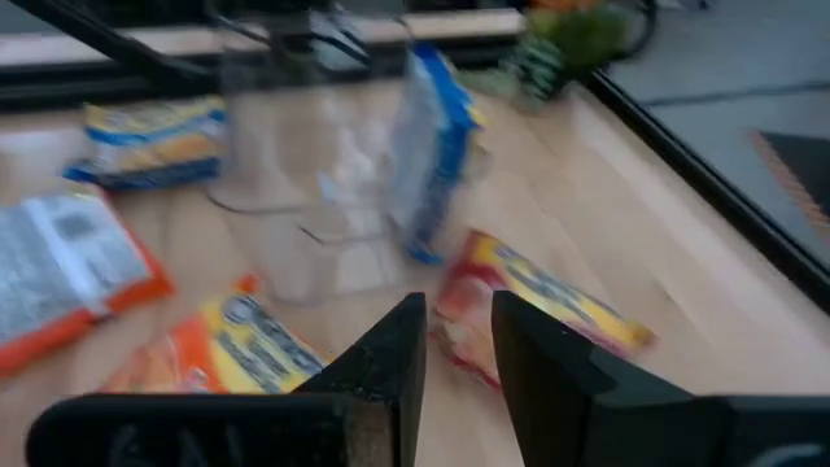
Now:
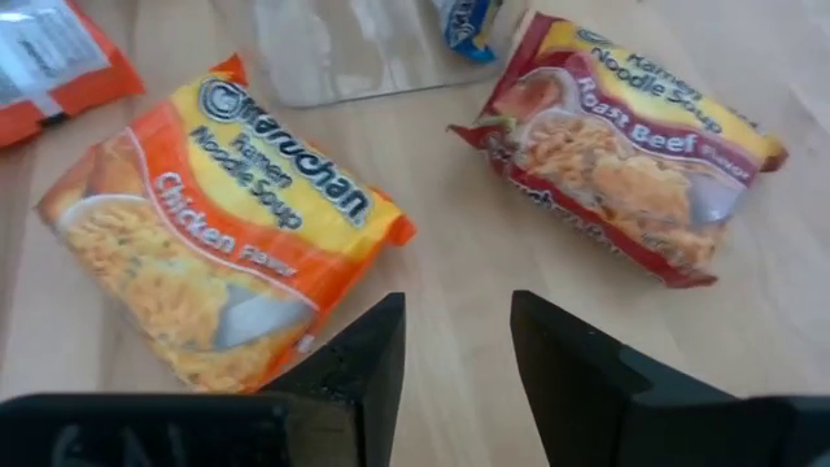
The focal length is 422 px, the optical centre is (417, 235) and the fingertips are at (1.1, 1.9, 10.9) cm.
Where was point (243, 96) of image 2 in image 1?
[255, 306]
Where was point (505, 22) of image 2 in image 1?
[449, 233]
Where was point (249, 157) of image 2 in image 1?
[258, 355]
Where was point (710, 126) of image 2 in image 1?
[588, 321]
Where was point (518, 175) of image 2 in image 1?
[459, 364]
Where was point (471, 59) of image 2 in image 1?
[423, 261]
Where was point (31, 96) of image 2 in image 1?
[88, 304]
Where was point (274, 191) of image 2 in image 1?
[276, 383]
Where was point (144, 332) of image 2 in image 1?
out of view
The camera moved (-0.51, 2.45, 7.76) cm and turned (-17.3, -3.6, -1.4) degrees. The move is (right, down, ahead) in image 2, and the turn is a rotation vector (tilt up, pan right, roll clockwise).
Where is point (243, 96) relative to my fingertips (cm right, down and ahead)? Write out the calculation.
Match in image 1: (255, 306)
Lens distortion: small
Without the rotation = (255, 306) rotated by (17.3, 3.6, 1.4) degrees = (285, 174)
Shift in y = 174 - 96 = 78 px
Pixels from centre = 174 - 235 = -61 px
Depth = (focal length * move down - pixels from centre * move ahead) / shift = (422 * 2.45 - (-61) * 7.76) / 78 = (1033.9 - (-473.36)) / 78 = 1507.26 / 78 = 19.3 cm
Right of the camera = (x - centre x) * depth / focal length = (243 - 417) * 19.3 / 422 = -8.0 cm
Down from the camera = (y - centre y) * depth / focal length = (96 - 235) * 19.3 / 422 = -6.4 cm
Offset = (right, down, depth) - fingertips = (-8.0, -6.4, 19.3) - (1.1, 1.9, 10.9) = (-9.1, -8.3, 8.4) cm
Between the fingers? no
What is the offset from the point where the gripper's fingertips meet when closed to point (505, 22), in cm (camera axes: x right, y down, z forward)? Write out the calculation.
Match in image 1: (449, 233)
Lens distortion: small
Without the rotation = (449, 233) rotated by (17.3, 3.6, 1.4) degrees = (480, 102)
Shift in y = 102 - 22 = 80 px
Pixels from centre = 102 - 235 = -133 px
Depth = (focal length * move down - pixels from centre * move ahead) / shift = (422 * 2.45 - (-133) * 7.76) / 80 = (1033.9 - (-1032.08)) / 80 = 2065.98 / 80 = 25.8 cm
Right of the camera = (x - centre x) * depth / focal length = (505 - 417) * 25.8 / 422 = 5.4 cm
Down from the camera = (y - centre y) * depth / focal length = (22 - 235) * 25.8 / 422 = -13.0 cm
Offset = (right, down, depth) - fingertips = (5.4, -13.0, 25.8) - (1.1, 1.9, 10.9) = (4.3, -14.9, 14.9) cm
Between the fingers? no
